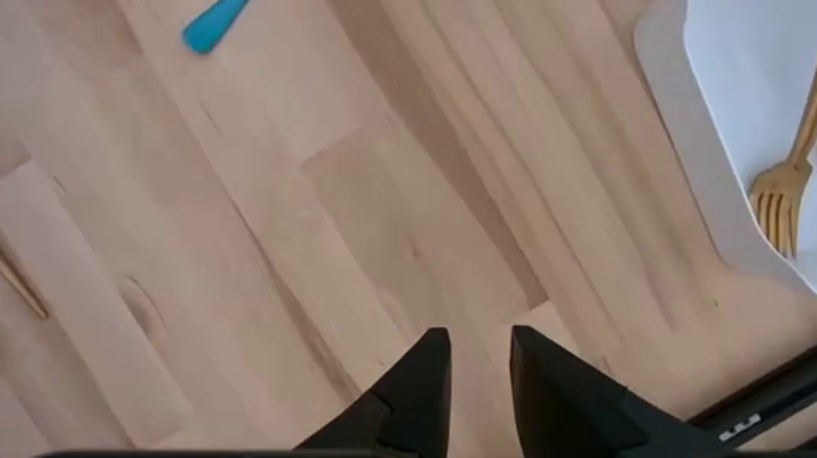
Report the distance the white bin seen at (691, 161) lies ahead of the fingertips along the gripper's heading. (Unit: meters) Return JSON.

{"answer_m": 0.209}

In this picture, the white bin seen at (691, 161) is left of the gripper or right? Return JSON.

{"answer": "right"}

